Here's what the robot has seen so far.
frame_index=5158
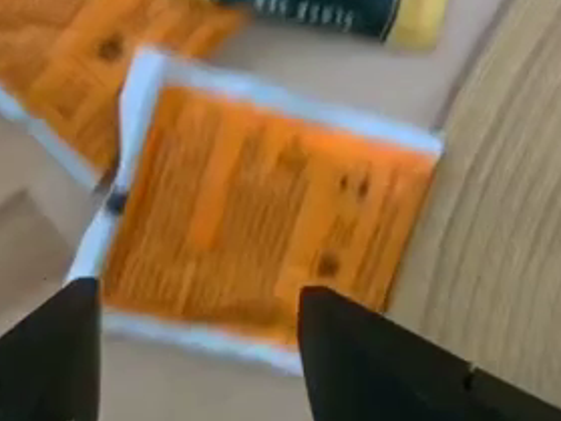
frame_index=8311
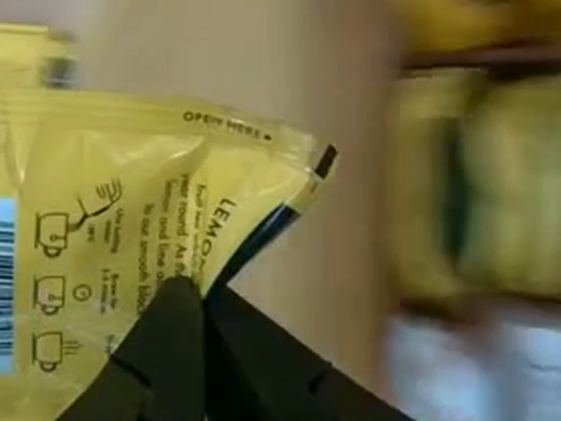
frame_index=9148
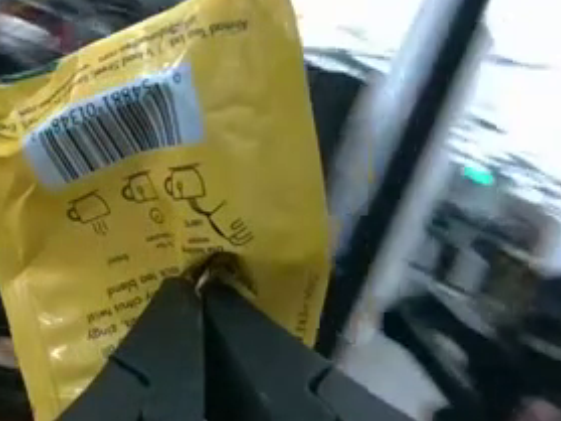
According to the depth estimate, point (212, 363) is 3.5 in from the camera.
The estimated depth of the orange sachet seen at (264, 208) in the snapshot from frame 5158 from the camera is 6.1 in.
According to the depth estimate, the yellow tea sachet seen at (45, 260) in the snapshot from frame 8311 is 3.8 in from the camera.
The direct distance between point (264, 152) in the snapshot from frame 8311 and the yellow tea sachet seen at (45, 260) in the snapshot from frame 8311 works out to 1.5 in.
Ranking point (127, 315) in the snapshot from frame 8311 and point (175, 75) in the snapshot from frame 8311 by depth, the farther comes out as point (175, 75) in the snapshot from frame 8311.
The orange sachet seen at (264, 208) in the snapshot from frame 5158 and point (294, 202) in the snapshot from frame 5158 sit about 0.3 in from each other.
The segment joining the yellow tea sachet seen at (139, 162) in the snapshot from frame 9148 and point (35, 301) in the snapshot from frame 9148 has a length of 1.3 in.
